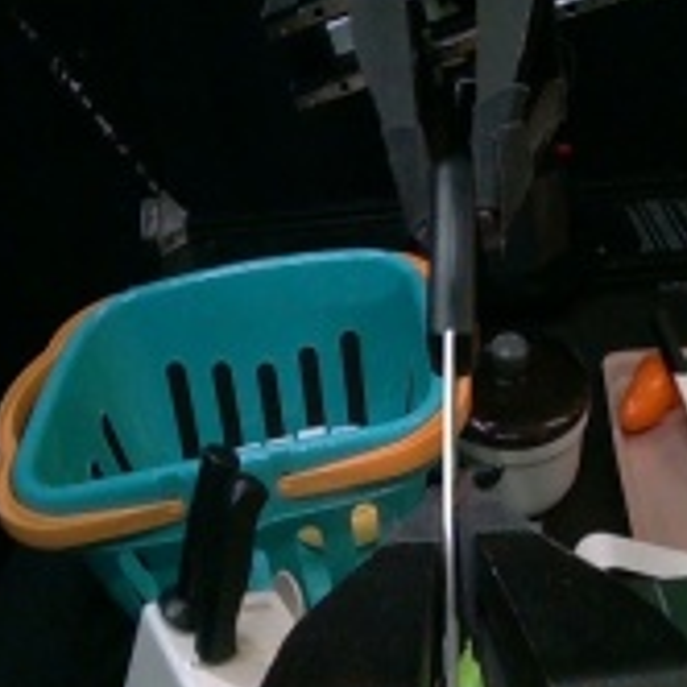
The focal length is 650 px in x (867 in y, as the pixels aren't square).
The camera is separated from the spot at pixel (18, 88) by 643 mm.
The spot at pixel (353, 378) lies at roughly 501 mm from the camera.
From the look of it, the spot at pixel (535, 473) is 427 mm from the camera.
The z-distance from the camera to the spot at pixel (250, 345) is 500 mm.
